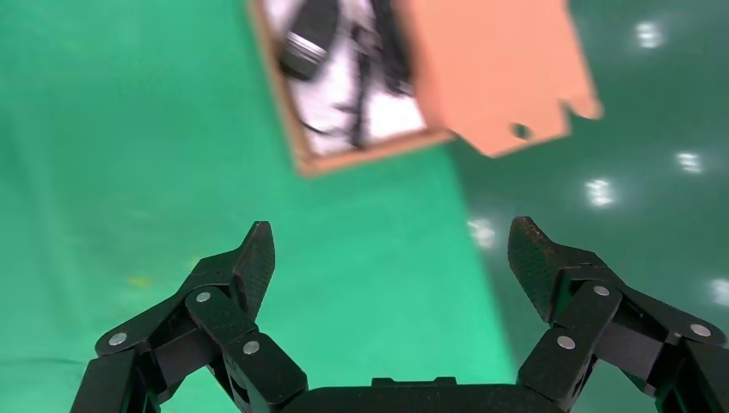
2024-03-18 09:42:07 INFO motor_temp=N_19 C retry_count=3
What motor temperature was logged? The logged motor temperature was N_19 C.
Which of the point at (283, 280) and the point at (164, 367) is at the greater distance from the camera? The point at (283, 280)
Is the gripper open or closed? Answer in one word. Open
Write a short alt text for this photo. A black two-fingered gripper above a green surface, with an open cardboard box holding dark items.
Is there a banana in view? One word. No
